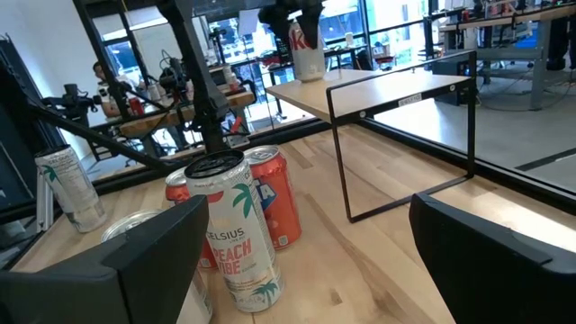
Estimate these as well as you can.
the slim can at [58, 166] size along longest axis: 16.9 centimetres
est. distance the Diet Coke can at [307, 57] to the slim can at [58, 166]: 52.4 centimetres
